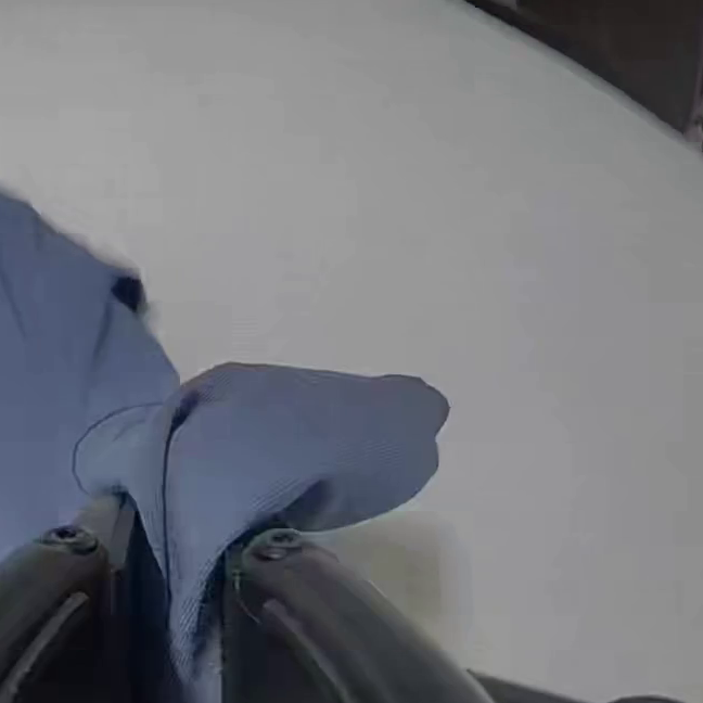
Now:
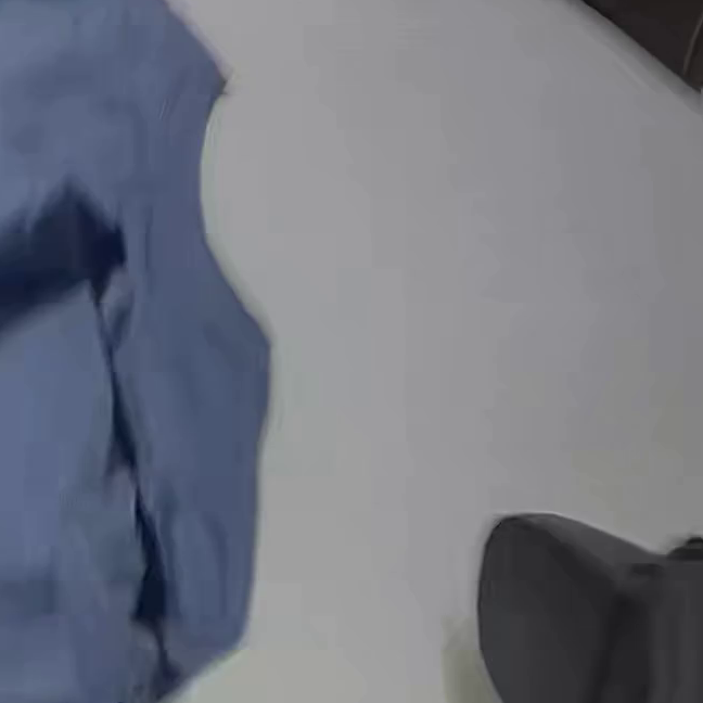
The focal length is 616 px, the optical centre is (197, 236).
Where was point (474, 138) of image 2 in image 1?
[484, 288]
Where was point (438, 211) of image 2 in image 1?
[450, 388]
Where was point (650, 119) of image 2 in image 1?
[662, 207]
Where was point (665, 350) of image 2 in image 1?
[669, 490]
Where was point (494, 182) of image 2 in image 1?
[504, 340]
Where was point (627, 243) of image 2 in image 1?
[636, 377]
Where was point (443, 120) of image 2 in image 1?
[453, 274]
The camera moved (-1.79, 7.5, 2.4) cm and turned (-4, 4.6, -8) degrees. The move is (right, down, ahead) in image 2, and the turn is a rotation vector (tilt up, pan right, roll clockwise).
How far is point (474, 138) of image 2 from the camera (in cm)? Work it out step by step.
In image 1: (484, 288)
Lens distortion: too large to triangulate
Estimated depth ~ 29.2 cm
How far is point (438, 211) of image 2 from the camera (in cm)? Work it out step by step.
In image 1: (450, 388)
Lens distortion: too large to triangulate
Estimated depth ~ 24.9 cm
